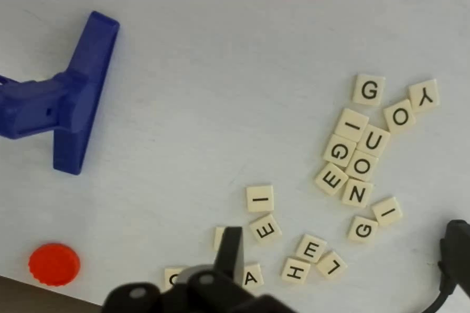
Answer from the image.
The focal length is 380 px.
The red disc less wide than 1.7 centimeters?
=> Nope.
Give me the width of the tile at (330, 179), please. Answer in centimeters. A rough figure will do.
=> 2 centimeters.
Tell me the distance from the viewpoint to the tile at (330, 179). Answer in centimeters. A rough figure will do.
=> 27 centimeters.
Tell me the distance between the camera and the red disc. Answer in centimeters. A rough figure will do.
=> 27 centimeters.
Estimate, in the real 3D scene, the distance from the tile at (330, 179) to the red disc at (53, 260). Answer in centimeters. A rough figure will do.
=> 20 centimeters.
